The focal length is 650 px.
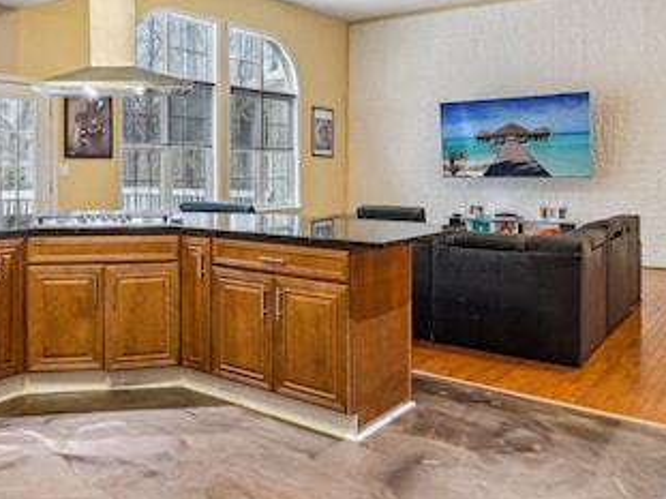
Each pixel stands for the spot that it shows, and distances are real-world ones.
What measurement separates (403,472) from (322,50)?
24.5 ft

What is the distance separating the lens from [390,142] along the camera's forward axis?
9642 millimetres

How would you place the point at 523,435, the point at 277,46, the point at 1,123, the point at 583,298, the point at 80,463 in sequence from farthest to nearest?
the point at 277,46, the point at 1,123, the point at 583,298, the point at 523,435, the point at 80,463

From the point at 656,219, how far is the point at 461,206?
2.24 m

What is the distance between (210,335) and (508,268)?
78.8 inches

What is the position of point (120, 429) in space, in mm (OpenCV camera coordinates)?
(-991, 826, 2986)

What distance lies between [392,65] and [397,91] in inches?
15.1

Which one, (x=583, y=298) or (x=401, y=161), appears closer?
(x=583, y=298)

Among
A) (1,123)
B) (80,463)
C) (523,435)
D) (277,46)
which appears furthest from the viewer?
(277,46)

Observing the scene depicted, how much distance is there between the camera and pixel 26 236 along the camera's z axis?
320 cm

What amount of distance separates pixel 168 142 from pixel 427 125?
13.1 ft

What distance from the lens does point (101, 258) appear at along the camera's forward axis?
3305 mm

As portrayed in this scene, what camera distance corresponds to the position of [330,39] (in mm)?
9394

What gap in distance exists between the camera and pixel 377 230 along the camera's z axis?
3.32 meters

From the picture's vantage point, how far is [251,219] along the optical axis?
142 inches

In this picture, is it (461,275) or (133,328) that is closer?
(133,328)

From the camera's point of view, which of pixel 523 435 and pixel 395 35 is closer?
pixel 523 435

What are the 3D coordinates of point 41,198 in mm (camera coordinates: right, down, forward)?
(-2762, -480, 5775)

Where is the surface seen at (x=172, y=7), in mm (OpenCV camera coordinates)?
(-1736, -2620, 6601)

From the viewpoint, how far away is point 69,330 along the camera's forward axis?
3328 millimetres

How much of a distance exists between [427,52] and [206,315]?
6848 millimetres

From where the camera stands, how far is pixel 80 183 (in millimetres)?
6014

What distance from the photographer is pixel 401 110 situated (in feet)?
31.2
